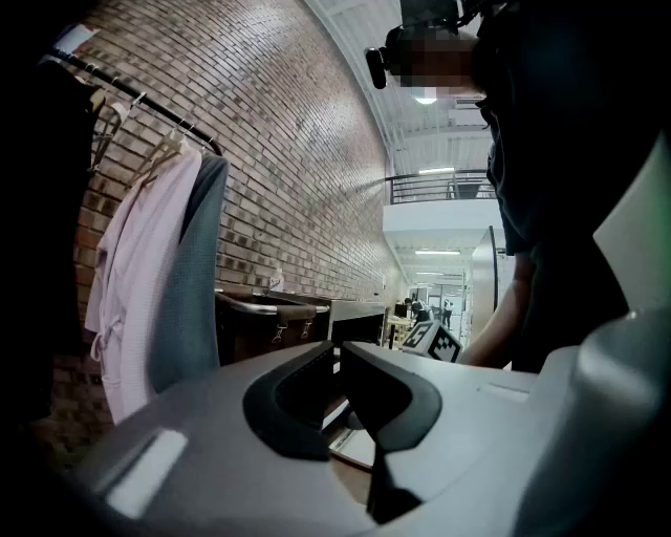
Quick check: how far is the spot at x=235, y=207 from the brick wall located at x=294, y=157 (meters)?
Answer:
0.60 m.
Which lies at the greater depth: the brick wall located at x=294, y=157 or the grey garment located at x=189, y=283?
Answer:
The brick wall.
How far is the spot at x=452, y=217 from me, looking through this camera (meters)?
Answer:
2.48 m.
